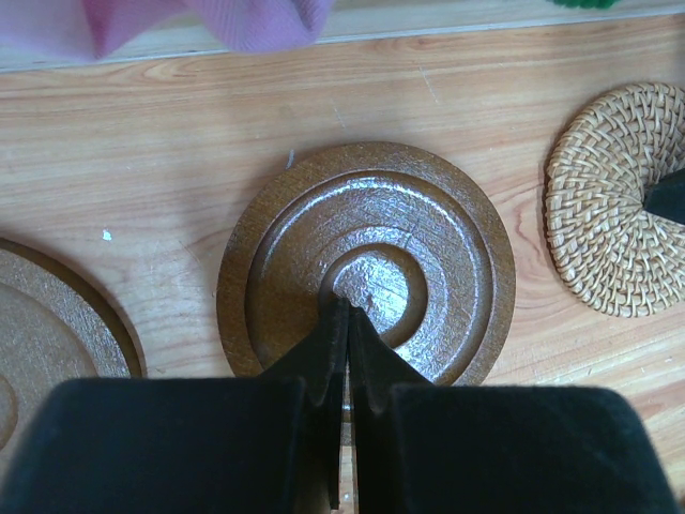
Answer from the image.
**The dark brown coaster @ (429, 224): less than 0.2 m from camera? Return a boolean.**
True

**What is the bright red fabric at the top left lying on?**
The fabric is pinkish purple, not red; it's on a pale surface.

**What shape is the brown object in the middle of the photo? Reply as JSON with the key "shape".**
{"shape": "round"}

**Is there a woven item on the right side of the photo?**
Yes, there is a woven item on the right side.

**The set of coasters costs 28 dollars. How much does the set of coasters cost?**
28 dollars

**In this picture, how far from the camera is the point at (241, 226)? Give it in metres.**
0.135

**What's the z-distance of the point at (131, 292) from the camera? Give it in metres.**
0.138

